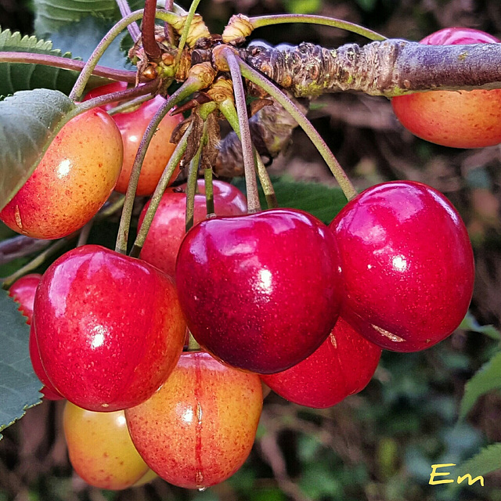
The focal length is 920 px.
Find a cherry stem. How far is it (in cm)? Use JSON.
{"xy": [142, 153], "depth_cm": 12.5}
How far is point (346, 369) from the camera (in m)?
0.124
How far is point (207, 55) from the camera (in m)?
0.136
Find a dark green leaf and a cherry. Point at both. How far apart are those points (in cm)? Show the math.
Dark green leaf: at (304, 196), depth ≈ 16.7 cm
Cherry: at (404, 265), depth ≈ 11.0 cm
Difference in the image plane ≈ 1.4 cm
Depth difference = 16.7 − 11.0 = 5.7 cm
Straight-line distance = √(difference in the image plane² + depth difference²) = √(1.4² + 5.7²) = 5.9 cm
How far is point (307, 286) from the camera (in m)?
0.107
